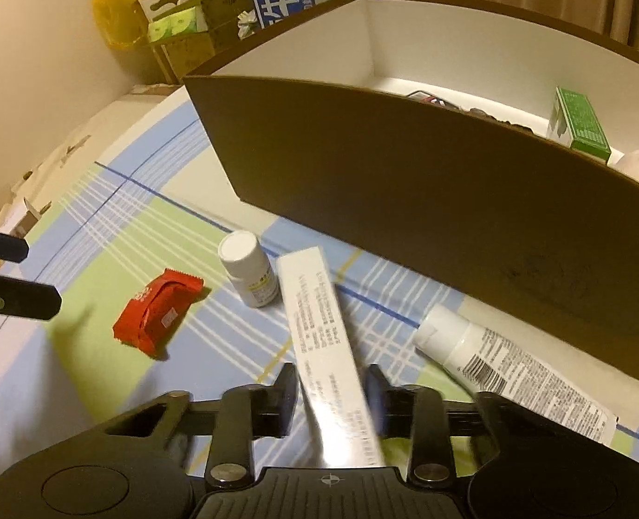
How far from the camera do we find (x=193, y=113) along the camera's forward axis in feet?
1.348

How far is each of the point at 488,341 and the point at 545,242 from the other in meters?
0.060

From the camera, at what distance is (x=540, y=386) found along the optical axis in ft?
0.492

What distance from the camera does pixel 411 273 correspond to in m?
0.215

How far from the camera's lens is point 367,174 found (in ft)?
0.559

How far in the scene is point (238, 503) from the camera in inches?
1.81

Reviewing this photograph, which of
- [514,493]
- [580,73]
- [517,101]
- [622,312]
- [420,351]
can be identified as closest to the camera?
[514,493]

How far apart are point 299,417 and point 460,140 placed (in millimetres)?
158

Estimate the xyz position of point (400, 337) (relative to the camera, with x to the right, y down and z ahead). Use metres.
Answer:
(0.046, 0.045, 0.193)

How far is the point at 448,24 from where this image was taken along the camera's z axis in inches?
10.82

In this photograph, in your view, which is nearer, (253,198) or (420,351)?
(420,351)

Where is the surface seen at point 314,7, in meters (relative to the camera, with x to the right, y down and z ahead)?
(-0.007, -0.232, 0.257)

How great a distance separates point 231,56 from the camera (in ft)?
0.710

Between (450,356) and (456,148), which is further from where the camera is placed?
(450,356)

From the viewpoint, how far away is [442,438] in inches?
2.58

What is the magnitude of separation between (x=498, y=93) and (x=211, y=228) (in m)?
0.316

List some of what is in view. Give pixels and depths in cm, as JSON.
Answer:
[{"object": "white tube", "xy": [507, 363], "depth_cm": 15.6}, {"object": "brown storage box", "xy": [424, 228], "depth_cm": 17.6}, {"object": "long white carton", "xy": [326, 340], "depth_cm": 13.9}]
